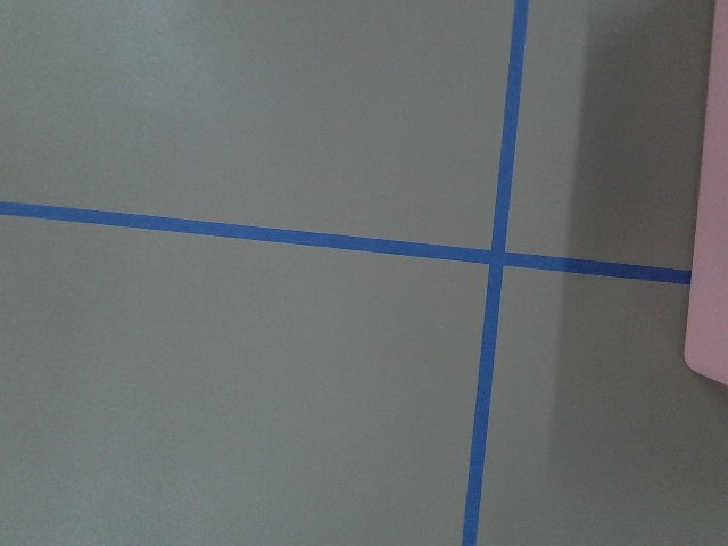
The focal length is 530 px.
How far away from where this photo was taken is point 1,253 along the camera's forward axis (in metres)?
0.396

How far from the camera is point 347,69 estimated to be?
38.7 centimetres

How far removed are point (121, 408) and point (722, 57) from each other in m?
0.485

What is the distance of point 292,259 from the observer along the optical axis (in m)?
0.385

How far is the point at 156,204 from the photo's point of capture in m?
0.391

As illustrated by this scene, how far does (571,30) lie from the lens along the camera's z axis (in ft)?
1.245

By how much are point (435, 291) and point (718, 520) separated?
0.250 meters

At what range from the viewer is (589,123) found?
0.376 m

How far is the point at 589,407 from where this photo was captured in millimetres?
370

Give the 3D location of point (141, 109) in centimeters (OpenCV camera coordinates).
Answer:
(-16.6, -12.4, 39.4)

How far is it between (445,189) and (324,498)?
237mm

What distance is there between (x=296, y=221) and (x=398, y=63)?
13.7cm

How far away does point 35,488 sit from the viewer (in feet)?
1.274

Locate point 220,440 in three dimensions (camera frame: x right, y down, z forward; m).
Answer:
(-0.104, 0.119, 0.382)
